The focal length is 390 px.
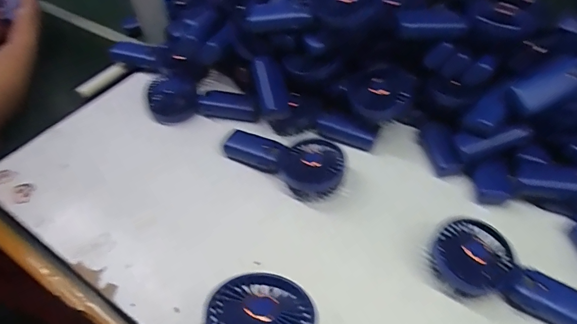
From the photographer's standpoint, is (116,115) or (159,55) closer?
(116,115)

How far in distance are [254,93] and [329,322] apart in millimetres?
363

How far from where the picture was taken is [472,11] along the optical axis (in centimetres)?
50.9

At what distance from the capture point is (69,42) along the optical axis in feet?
2.551

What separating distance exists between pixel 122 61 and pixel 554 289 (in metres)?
0.757

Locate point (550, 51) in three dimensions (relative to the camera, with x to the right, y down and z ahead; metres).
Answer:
(0.346, -0.146, 0.519)

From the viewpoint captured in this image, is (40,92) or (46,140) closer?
(46,140)

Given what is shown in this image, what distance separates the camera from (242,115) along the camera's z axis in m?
0.639

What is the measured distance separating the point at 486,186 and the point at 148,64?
0.602m

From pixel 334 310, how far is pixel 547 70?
387 mm

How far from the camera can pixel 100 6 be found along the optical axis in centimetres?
100.6

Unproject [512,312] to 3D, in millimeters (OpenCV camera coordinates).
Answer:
(242, 163, 426)

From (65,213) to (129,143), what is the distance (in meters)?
0.136

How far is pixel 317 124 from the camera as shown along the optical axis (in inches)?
23.59

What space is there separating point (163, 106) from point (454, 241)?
472mm

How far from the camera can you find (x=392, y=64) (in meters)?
0.588

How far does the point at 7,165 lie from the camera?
1.929ft

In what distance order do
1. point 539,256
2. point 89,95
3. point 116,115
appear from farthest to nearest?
1. point 89,95
2. point 116,115
3. point 539,256

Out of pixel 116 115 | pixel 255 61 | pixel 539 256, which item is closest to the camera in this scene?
pixel 539 256

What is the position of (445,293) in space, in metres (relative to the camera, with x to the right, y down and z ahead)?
(0.178, 0.149, 0.445)

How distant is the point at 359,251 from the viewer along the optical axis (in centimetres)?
49.0

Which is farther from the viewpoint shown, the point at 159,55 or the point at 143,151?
the point at 159,55

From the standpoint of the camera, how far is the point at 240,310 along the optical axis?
30.8cm
